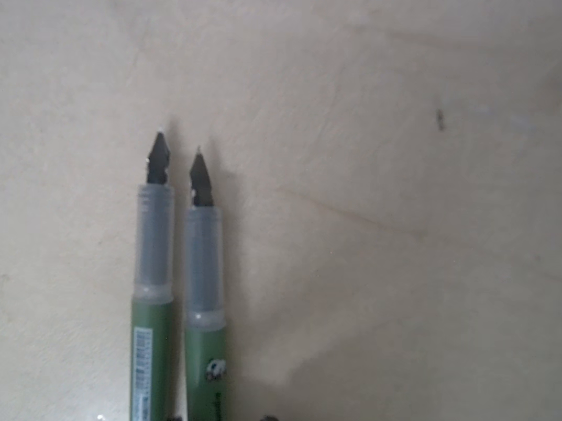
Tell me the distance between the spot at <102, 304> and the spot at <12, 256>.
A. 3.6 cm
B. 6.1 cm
A
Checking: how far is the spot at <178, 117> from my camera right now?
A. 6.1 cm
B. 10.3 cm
B
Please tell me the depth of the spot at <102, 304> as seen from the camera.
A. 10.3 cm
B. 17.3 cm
A
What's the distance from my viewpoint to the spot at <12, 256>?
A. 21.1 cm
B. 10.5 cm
B
